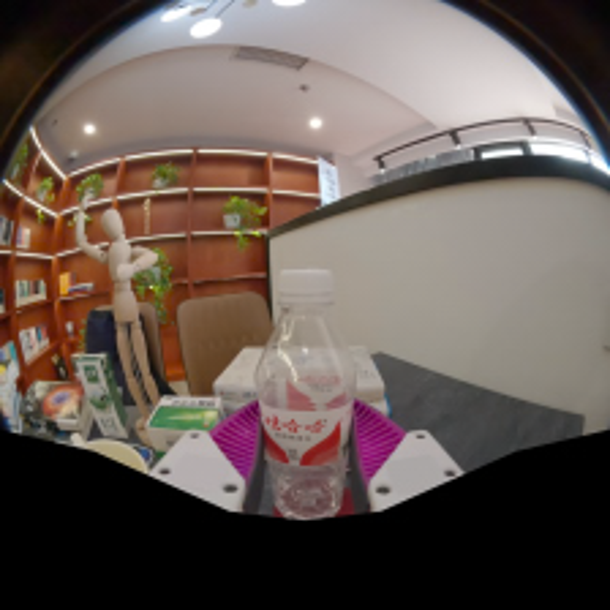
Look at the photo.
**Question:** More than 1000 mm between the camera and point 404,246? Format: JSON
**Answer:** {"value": false}

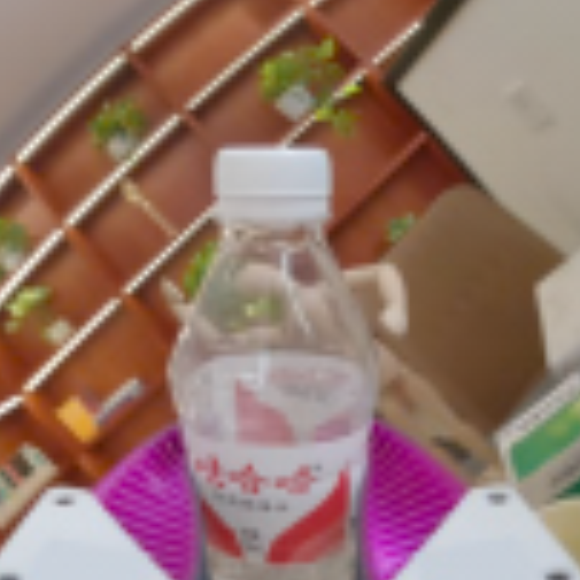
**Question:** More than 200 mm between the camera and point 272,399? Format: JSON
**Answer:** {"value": false}

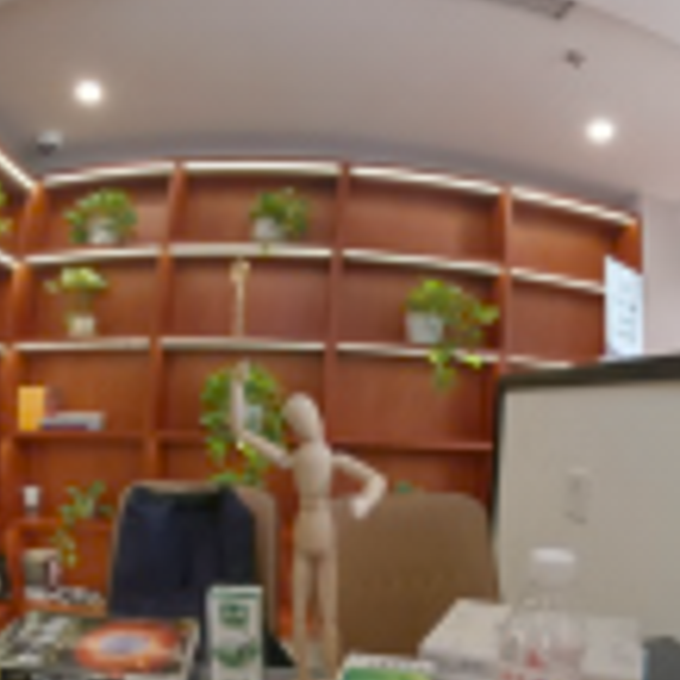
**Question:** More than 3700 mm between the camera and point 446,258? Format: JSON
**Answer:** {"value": false}

